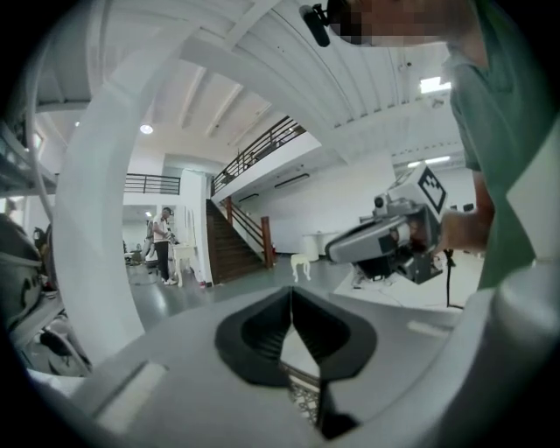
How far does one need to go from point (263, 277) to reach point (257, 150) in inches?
141.61

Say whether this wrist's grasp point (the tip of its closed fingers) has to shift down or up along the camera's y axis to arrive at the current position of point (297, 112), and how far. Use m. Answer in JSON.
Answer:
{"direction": "up", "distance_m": 1.446}

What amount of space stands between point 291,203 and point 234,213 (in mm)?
1991

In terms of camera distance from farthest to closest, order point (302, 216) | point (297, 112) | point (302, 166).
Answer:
point (302, 216) → point (302, 166) → point (297, 112)

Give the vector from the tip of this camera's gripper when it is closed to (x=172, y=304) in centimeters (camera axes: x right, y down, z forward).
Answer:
(-161.4, 111.9, 124.3)

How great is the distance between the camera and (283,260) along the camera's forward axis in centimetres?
390.5

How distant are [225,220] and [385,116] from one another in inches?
203.12

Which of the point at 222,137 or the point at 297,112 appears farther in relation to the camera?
the point at 222,137

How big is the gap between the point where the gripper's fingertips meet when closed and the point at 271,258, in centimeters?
328.3

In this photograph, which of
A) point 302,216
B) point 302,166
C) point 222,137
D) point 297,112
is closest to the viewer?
point 297,112

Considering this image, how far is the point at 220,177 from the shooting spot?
564.1 cm

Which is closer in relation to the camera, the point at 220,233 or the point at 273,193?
the point at 220,233

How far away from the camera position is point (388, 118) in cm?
142.3

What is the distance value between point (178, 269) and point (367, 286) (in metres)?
3.59

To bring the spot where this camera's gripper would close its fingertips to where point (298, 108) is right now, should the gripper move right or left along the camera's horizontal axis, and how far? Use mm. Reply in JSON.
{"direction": "right", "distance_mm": 156}

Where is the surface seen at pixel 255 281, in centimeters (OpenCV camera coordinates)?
(-56.0, 112.7, 234.5)

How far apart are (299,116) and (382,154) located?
235.7 centimetres

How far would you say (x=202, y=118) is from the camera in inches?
173.83

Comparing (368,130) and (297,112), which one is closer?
(297,112)

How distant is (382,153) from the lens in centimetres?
248.1

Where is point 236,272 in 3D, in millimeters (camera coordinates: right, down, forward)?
(-1047, 1087, 2633)

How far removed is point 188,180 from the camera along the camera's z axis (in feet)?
10.31

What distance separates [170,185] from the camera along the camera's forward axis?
15.271 ft

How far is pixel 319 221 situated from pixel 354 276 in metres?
1.74

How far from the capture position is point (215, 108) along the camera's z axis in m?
4.07

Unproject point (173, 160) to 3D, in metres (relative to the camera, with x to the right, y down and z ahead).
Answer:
(-5.648, -3.123, 5.113)

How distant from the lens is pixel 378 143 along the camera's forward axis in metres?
2.35
